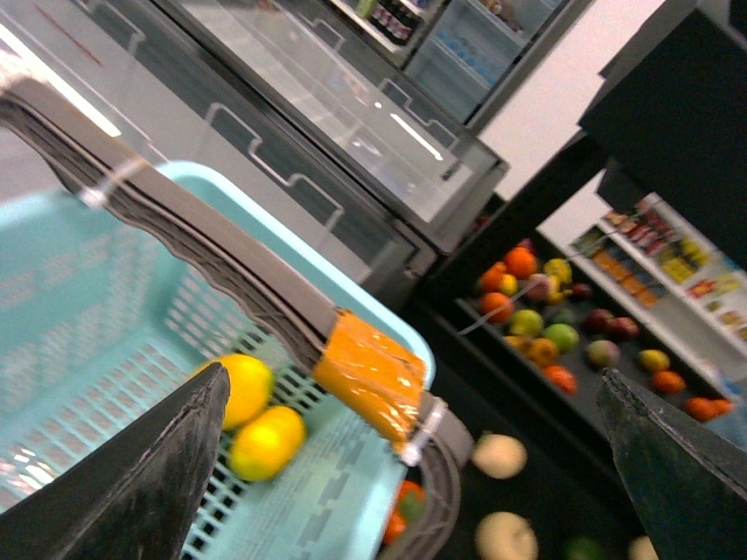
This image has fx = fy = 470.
Given the gripper's current pointing direction, how far ahead of the fingertips is the orange-wrapped grey handle at x=368, y=372? No need to be exact. Reply in plain English. Projected onto the approach axis, the distance from the fingertips to the orange-wrapped grey handle at x=368, y=372 comes to 7 centimeters.
Given the gripper's current pointing direction, how far ahead of the fingertips is the turquoise basket at x=70, y=303? No need to be exact. Reply in plain English. Projected onto the approach axis, the distance from the fingertips to the turquoise basket at x=70, y=303 comes to 22 centimeters.
Give me the side offset to the turquoise basket at x=70, y=303, measured from the fingertips. No need to be exact. Reply in plain English. Lining my fingers up with the turquoise basket at x=70, y=303 takes a sideways move of 24 centimeters to the left.
Lateral shift needed to align the end effector with the orange-wrapped grey handle at x=368, y=372? No need to be exact. Reply in plain English. Relative to the jaws, the side-to-side position of the orange-wrapped grey handle at x=368, y=372 is 1 centimeter to the left.
